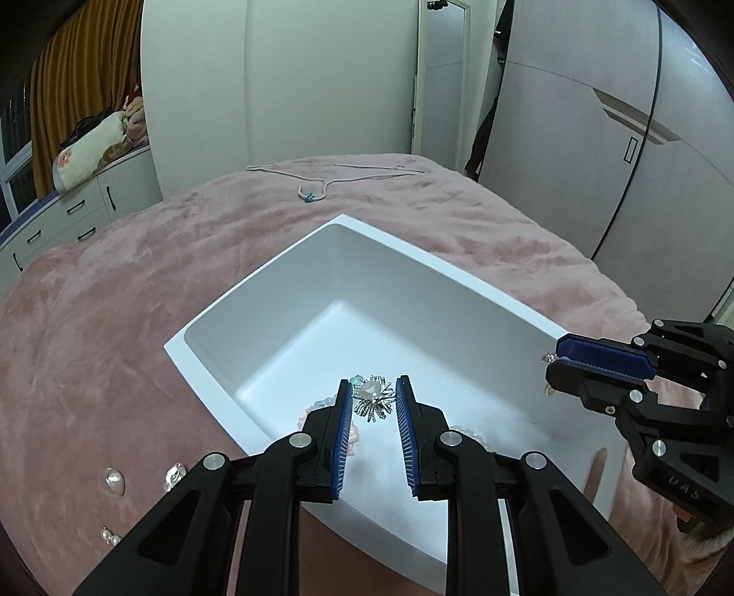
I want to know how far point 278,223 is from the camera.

37.3 cm

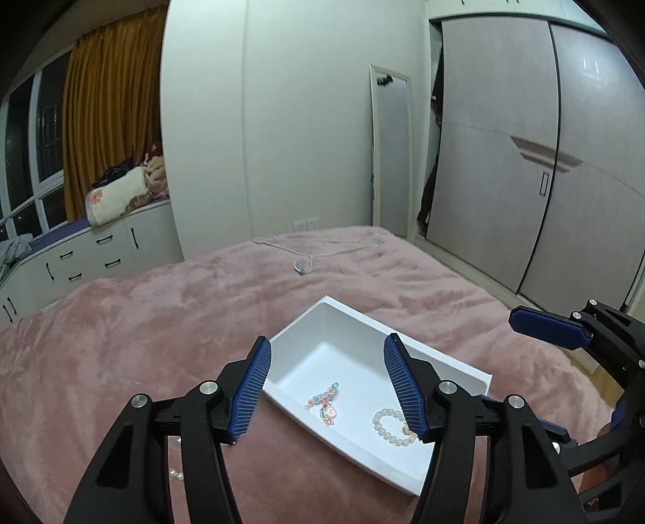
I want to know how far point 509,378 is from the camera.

31.6 cm

